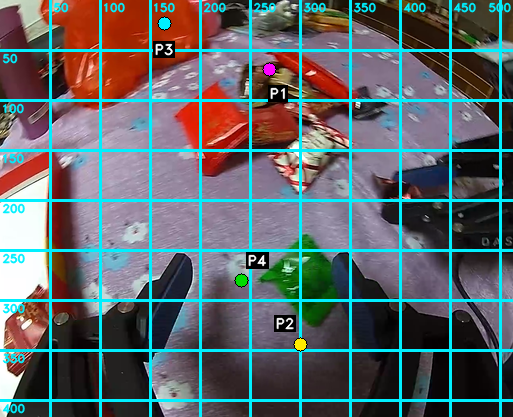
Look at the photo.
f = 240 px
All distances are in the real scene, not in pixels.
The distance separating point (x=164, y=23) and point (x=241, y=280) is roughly 38.9 cm.
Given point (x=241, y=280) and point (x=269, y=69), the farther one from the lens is point (x=269, y=69).
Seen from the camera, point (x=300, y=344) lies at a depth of 12.4 cm.
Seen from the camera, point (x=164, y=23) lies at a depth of 28.5 cm.
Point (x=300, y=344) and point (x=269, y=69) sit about 25.0 cm from each other.
